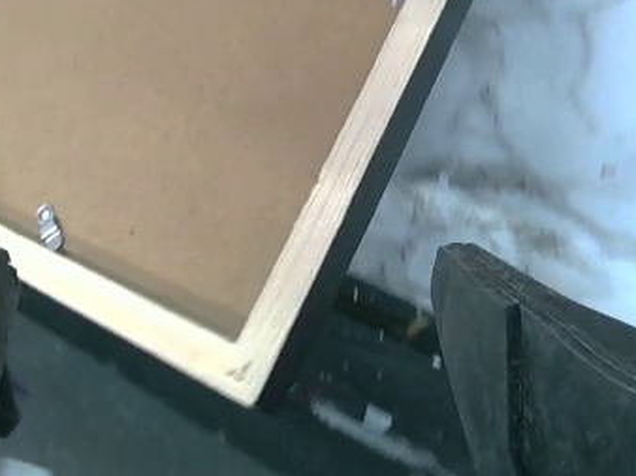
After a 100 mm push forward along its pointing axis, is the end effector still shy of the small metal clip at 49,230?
nope
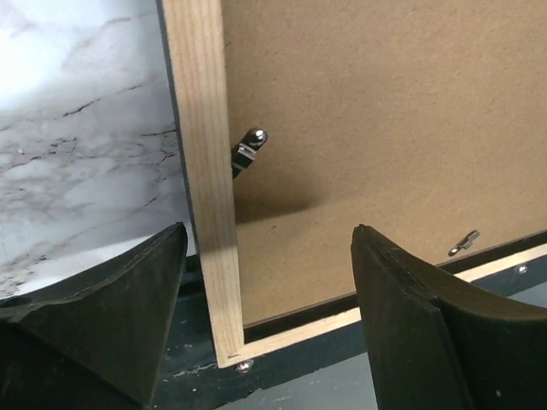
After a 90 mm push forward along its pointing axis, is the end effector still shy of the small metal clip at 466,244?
nope
